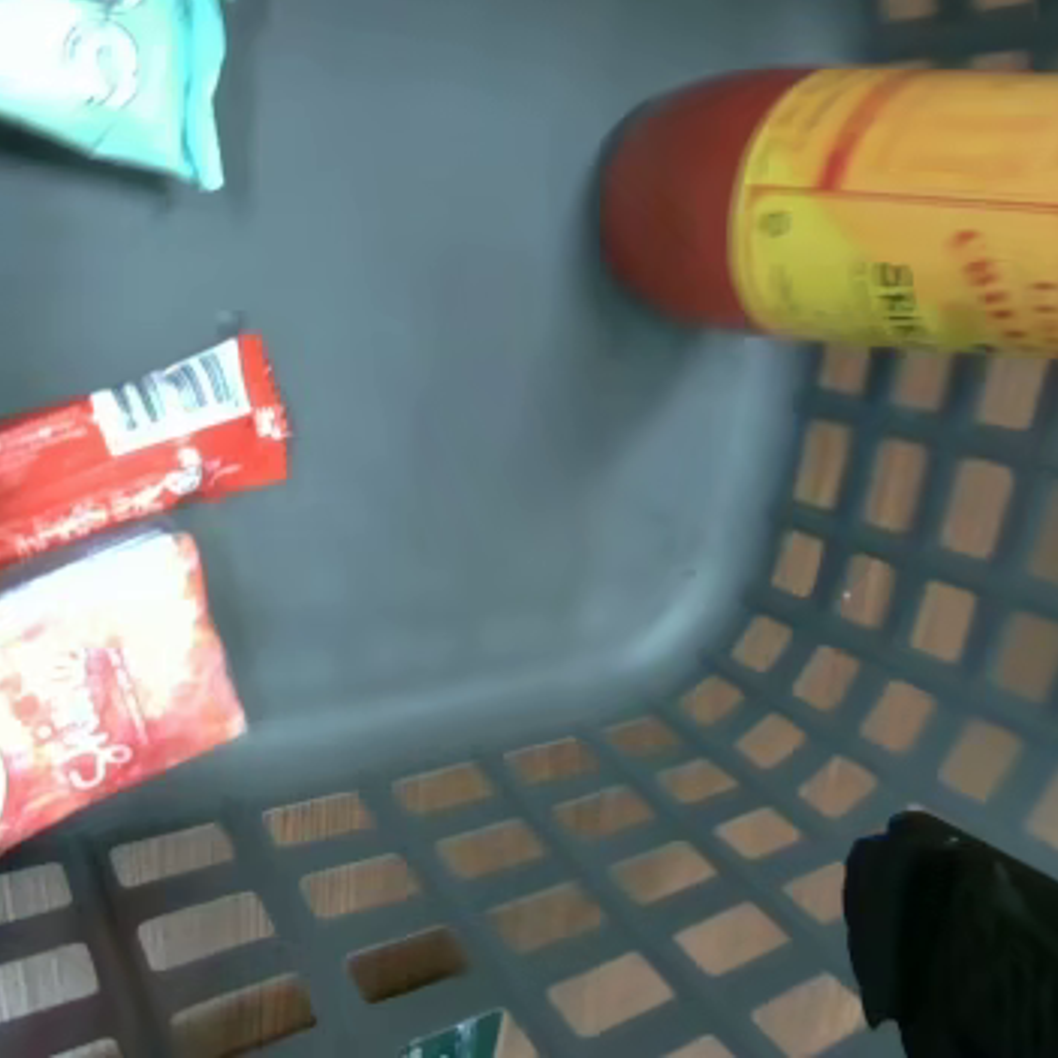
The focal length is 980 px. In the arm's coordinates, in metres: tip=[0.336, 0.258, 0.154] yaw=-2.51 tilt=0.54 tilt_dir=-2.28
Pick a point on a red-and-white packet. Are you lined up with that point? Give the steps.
Red-and-white packet: pixel (22, 697)
Where the gripper would land: (95, 512)
Gap right in the picture ≈ -0.020 m
Gap up in the picture ≈ -0.031 m
Picture right, in the arm's axes = (cos(yaw), sin(yaw)) = (cos(-2.51), sin(-2.51)) = (-0.807, -0.590)
Picture up, in the arm's axes = (-sin(yaw), cos(yaw)) = (0.590, -0.807)
Move = gap right · picture right + gap up · picture up = -0.020 · (-0.807, -0.590) + (-0.031) · (0.590, -0.807) = (-0.002, 0.037) m
Goal = tip + move = (0.336, 0.258) + (-0.002, 0.037) = (0.334, 0.295) m
Distance to move = √((-0.002)² + 0.037²) = 0.037 m
Lined up (within 0.02 m)? 0.037 ≥ 0.02, so no
